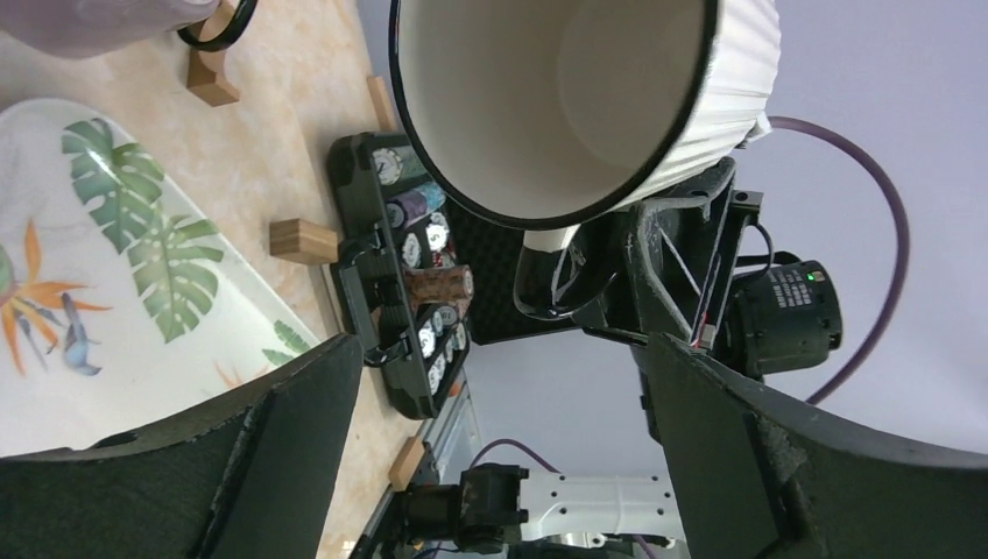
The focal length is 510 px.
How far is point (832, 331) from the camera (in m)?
0.280
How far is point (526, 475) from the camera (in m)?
0.566
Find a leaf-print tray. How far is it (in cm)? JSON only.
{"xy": [146, 320], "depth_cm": 30.1}
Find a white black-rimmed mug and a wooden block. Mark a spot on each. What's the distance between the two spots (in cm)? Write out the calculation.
White black-rimmed mug: at (578, 101), depth ≈ 17.4 cm
Wooden block: at (303, 243), depth ≈ 43.1 cm
Offset across the image ≈ 19.9 cm
Depth offset = 43.1 − 17.4 = 25.7 cm
Straight-line distance = √(offset across the image² + depth offset²) = √(19.9² + 25.7²) = 32.5 cm
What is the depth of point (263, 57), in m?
0.456
